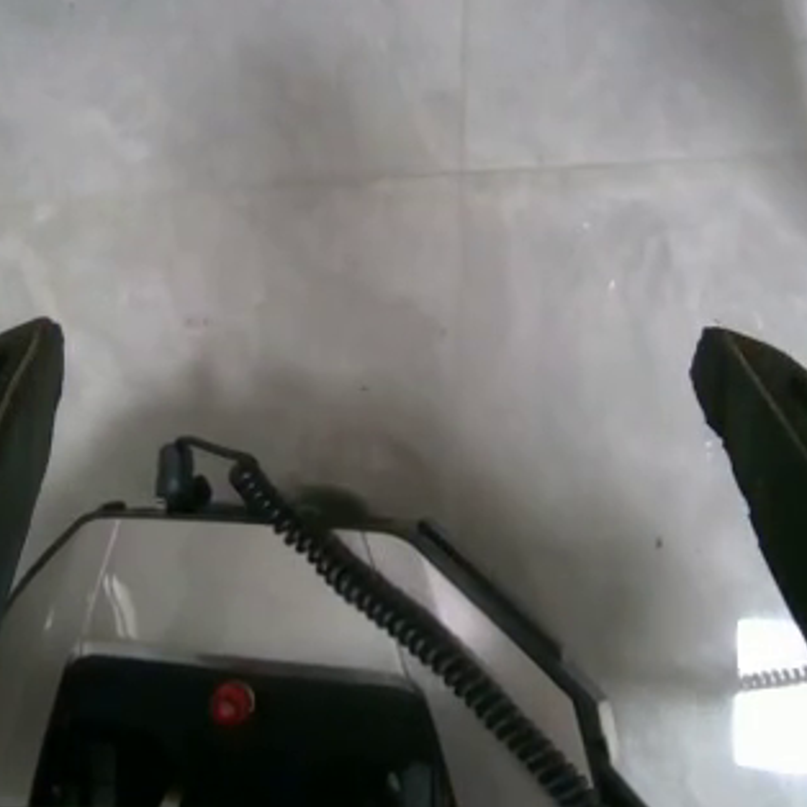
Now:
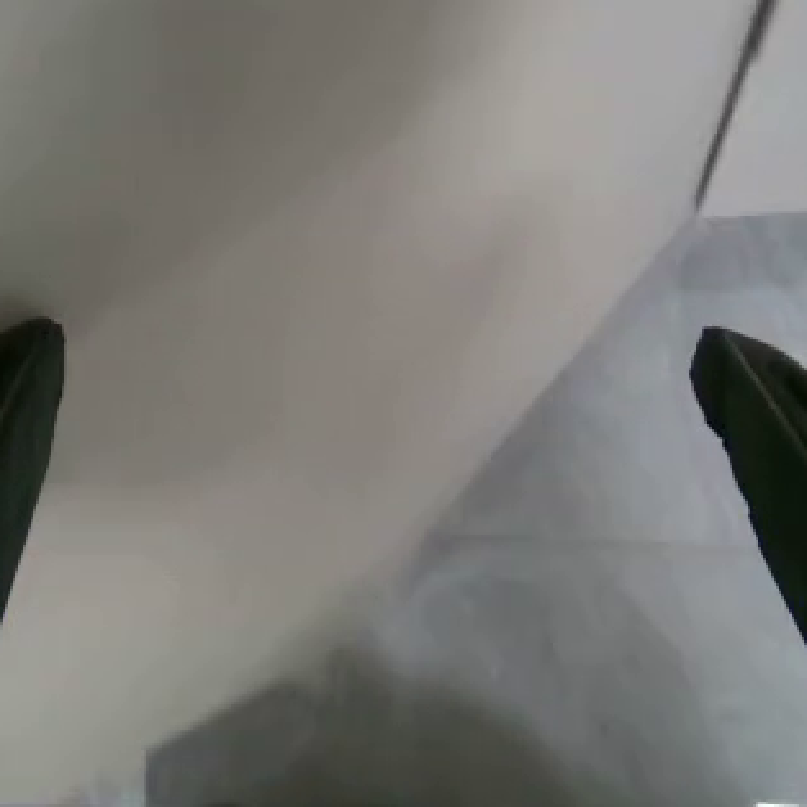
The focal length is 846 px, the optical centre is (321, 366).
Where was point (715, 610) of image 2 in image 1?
out of view
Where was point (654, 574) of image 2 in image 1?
[764, 168]
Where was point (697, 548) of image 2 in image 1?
[806, 140]
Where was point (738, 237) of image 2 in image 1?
out of view
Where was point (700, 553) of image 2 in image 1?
out of view
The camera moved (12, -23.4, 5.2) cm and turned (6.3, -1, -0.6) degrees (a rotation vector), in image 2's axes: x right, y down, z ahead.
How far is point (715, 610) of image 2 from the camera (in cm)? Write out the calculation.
Same point in image 1: out of view, so can't triangulate
Depth ≈ 60.6 cm
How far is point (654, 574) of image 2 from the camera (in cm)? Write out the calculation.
Same point in image 1: (764, 168)
Lens distortion: small
With the camera's turn undone = (764, 168) rotated by (-6.3, 1, 0.6) degrees = (776, 267)
Parallax in y = 267 - 574 = -307 px
Pixels from centre = 267 - 366 = -99 px
Depth = (focal length × move down - pixels from centre × move ahead) / parallax = (846 × (-23.4) - (-99) × 5.2) / (-307) = (-19796.4 - (-514.8)) / (-307) = -19281.6 / (-307) = 62.8 cm
